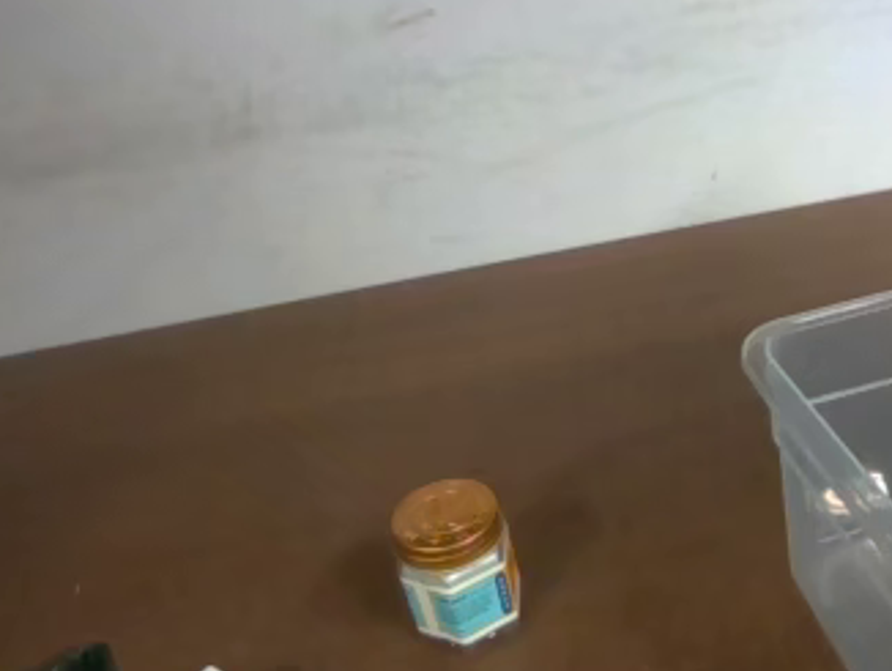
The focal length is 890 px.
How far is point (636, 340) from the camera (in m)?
0.51
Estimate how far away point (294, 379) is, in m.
0.54
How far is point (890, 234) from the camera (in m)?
0.57
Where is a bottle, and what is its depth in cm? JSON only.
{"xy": [447, 524], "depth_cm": 31.4}
